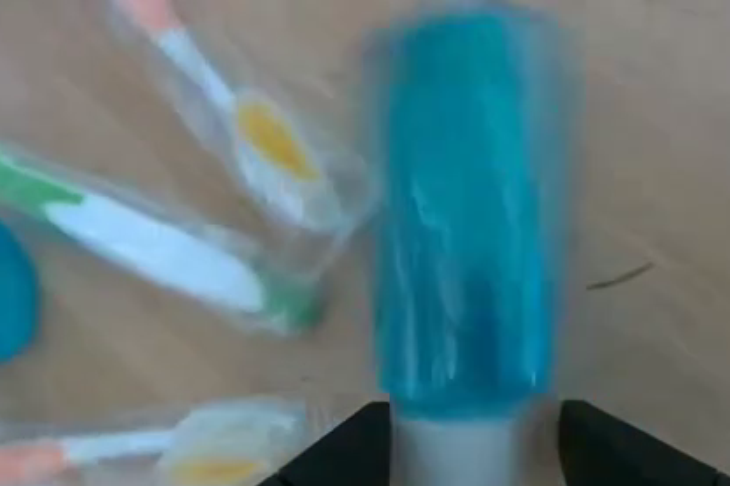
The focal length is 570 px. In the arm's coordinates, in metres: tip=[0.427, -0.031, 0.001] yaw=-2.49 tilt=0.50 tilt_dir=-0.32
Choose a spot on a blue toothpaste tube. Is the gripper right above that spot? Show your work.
Blue toothpaste tube: at (462, 264)
Going straight down, the gripper lands at: (474, 420)
Error right in the image ≈ 0.000 m
Error up in the image ≈ 0.029 m
Image right, in the arm's axes = (cos(yaw), sin(yaw)) = (cos(-2.49), sin(-2.49)) = (-0.795, -0.606)
Image up, in the arm's axes = (-sin(yaw), cos(yaw)) = (0.606, -0.795)
Move = error right · image right + error up · image up = 0.000 · (-0.795, -0.606) + 0.029 · (0.606, -0.795) = (0.018, -0.023) m
Target = tip + move = (0.427, -0.031) + (0.018, -0.023) = (0.445, -0.054) m
Distance to move = √(0.018² + (-0.023)²) = 0.029 m
Lined up (within 0.02 m)? 0.029 ≥ 0.02, so no
